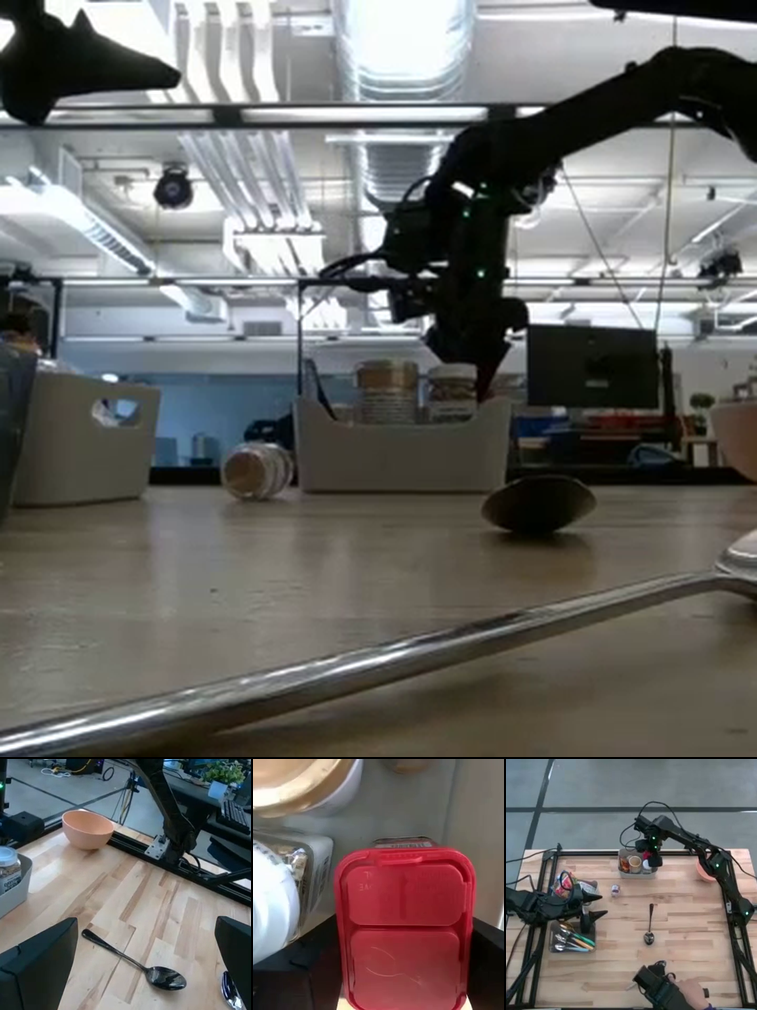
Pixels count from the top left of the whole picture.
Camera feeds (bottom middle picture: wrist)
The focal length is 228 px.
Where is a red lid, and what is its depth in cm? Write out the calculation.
Location: (402, 933)
Endpoints: (337, 923), (473, 923)
Size in pixels = 473 - 337 = 136 px
Physical size ≈ 4.7 cm
Distance from the camera = focal length * physical size / size in pixels = 228 * 4.7 / 136 = 7.9 cm
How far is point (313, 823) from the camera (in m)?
0.16
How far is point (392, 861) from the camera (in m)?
0.07
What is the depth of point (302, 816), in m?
0.16
